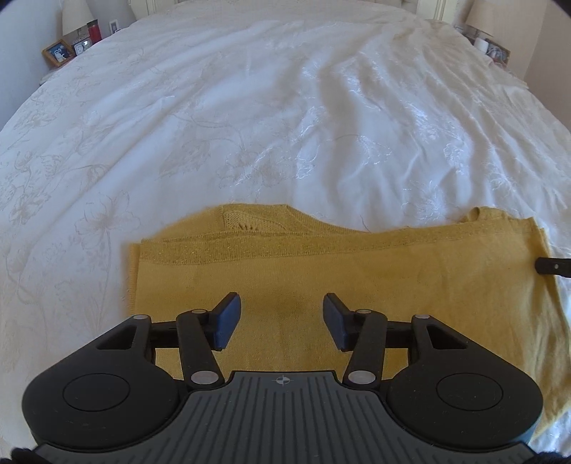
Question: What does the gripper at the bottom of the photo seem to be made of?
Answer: It seems to be made of black plastic.

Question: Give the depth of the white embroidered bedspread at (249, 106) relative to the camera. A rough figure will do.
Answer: around 12 inches

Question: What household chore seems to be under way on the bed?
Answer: A garment seems to be getting folded or straightened out.

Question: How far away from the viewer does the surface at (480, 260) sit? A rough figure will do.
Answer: around 7 inches

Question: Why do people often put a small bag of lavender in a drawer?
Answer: It keeps the contents smelling fresh and can help keep moths away.

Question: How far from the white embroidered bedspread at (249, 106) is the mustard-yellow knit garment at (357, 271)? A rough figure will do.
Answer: around 9 inches

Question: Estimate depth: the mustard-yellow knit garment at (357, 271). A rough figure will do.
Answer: around 7 inches

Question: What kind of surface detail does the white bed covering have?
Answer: It has a raised, stitched-looking pattern in white.

